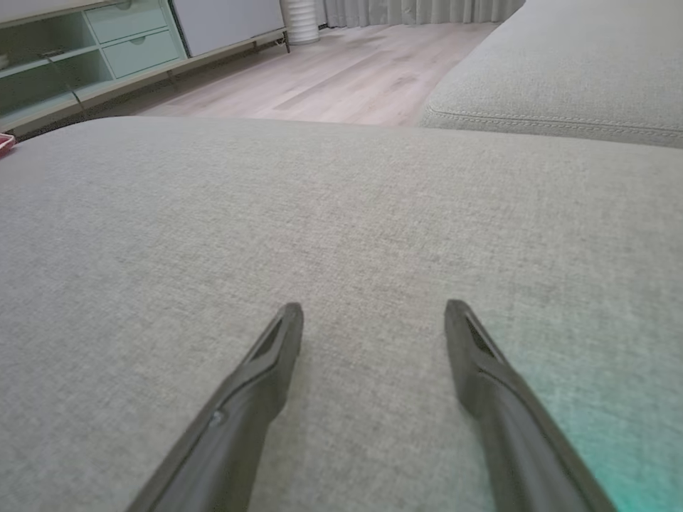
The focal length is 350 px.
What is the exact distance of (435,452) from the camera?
0.244 ft

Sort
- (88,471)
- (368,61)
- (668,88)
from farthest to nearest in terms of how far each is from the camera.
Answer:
(368,61), (668,88), (88,471)

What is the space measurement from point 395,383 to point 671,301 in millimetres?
87

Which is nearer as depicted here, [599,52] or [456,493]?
[456,493]

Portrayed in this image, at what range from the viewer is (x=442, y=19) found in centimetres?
305.9

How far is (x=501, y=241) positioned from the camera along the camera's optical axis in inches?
5.01

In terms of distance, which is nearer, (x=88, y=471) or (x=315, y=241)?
(x=88, y=471)

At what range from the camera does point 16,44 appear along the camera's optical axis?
153.7 centimetres

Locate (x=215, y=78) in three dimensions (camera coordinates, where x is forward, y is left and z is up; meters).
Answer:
(2.363, 0.791, 1.121)

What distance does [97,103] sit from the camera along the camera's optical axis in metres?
1.830

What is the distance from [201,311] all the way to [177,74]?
2.660m

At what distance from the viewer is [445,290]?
0.112 meters

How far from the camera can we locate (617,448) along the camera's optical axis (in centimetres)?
6.8

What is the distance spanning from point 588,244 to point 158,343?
0.151 m

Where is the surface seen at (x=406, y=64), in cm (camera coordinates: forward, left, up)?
(204.7, -37.2, 108.6)

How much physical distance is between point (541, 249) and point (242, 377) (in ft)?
0.350

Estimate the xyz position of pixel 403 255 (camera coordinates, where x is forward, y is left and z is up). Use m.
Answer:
(0.128, -0.023, 0.000)

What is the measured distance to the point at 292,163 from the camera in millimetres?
215

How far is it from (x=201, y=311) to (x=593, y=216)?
0.501 ft

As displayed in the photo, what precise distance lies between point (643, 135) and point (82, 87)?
217.0 centimetres

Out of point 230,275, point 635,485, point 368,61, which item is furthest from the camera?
point 368,61

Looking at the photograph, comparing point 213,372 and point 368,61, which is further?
point 368,61

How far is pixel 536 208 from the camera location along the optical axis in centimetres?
14.3
